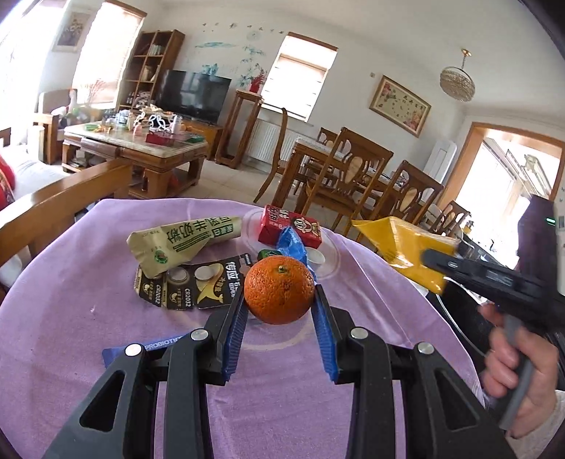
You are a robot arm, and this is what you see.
<question>What's the camera's distance to the surface at (301, 55)?</question>
<answer>approximately 2.80 metres</answer>
<question>i need the depth for the orange at (279, 290)</question>
<answer>approximately 0.10 metres</answer>
<question>Guess how far the surface at (304, 255) is from the lens.</question>
<answer>approximately 0.25 metres</answer>
<question>the depth at the surface at (333, 199)?</question>
<answer>approximately 1.81 metres</answer>
<question>i need the depth for the surface at (290, 90)</question>
<answer>approximately 3.09 metres</answer>
<question>How far is the surface at (150, 172) from where the picture was taken?</question>
<answer>approximately 1.41 metres</answer>
<question>Which one is more in the foreground, the surface at (321, 326) or the surface at (335, 74)?</question>
<answer>the surface at (321, 326)</answer>
<question>Next, the distance between the surface at (321, 326) and the surface at (304, 255).</question>
<answer>approximately 0.17 metres</answer>
